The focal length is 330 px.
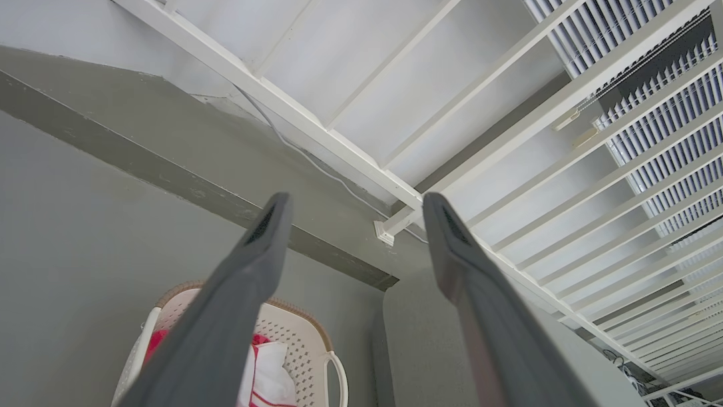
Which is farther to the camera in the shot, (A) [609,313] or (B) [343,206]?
(A) [609,313]

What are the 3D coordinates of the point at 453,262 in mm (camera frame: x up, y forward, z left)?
(-14, 80, -22)

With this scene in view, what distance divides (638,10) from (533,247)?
83.7 centimetres

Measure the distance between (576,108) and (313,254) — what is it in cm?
81.1

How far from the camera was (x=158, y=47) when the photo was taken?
65.5cm

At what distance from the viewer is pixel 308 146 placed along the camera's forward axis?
3.393 ft

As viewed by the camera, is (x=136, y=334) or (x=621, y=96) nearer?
(x=136, y=334)

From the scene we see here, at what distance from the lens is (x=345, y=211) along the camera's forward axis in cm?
98.8

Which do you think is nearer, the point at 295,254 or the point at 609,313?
the point at 295,254

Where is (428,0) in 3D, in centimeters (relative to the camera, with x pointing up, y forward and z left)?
(53.0, 81.8, -17.5)

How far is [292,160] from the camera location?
93.7 cm

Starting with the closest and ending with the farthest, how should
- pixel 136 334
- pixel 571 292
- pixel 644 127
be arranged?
pixel 136 334, pixel 644 127, pixel 571 292

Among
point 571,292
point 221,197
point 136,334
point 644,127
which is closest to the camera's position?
point 136,334

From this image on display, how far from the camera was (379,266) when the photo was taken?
36.87 inches

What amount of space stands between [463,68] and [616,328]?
146.2cm

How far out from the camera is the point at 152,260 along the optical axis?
54.6 centimetres

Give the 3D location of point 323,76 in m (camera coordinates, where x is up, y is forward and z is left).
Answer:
(0.372, 0.921, 0.110)

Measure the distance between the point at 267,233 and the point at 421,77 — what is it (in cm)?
98.5

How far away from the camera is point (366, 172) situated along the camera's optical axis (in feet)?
2.792

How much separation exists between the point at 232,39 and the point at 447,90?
638mm

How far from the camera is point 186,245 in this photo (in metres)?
0.610

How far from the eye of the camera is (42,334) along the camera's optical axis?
0.386m

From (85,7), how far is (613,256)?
70.63 inches
